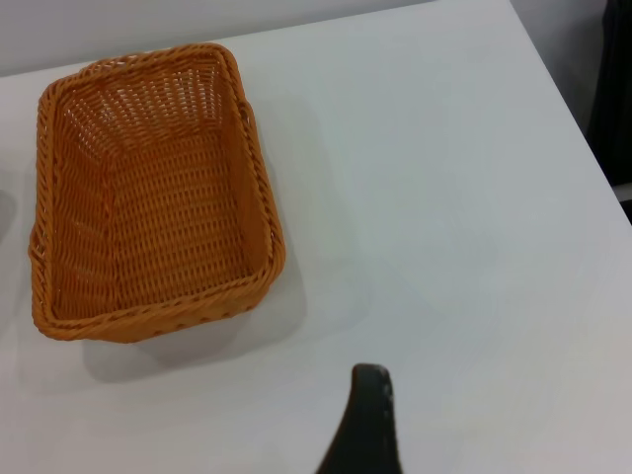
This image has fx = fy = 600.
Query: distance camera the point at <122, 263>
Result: Looks like 56.0cm.
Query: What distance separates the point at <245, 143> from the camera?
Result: The depth is 52.4cm.
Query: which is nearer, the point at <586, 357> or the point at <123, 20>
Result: It looks like the point at <586, 357> is nearer.
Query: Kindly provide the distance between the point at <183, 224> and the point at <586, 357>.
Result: Estimated: 37.0cm.
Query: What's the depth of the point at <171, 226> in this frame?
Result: 57.9cm or so.
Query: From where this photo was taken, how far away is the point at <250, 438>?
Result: Close to 47.0cm.
